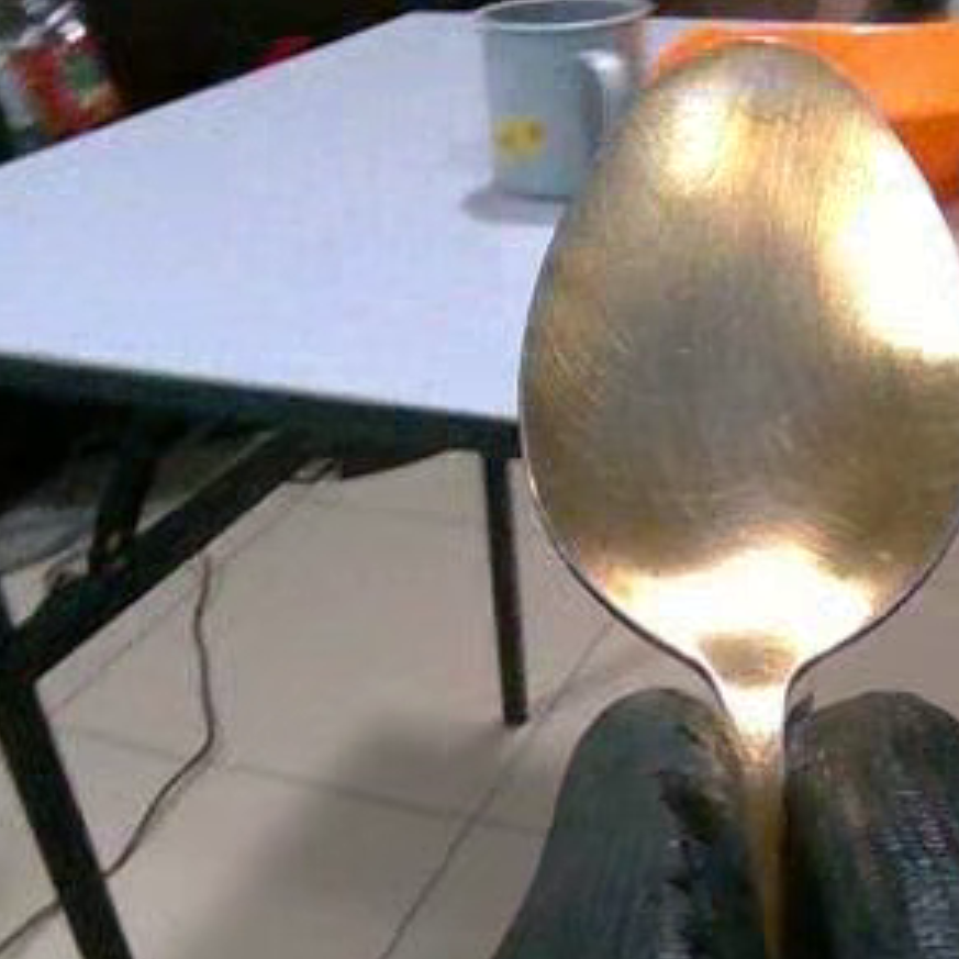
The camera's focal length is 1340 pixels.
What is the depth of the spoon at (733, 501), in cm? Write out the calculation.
Physical span ~ 3.7 cm
Edges: (523, 425), (926, 571)
Span in pixels = sqrt((926 - 523)**2 + (571 - 425)**2) = 429 px
Depth = focal length * physical span / span in pixels = 1340 * 3.7 / 429 = 11.6 cm
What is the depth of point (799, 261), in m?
0.116
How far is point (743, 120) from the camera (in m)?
0.123
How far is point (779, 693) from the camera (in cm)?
11.3
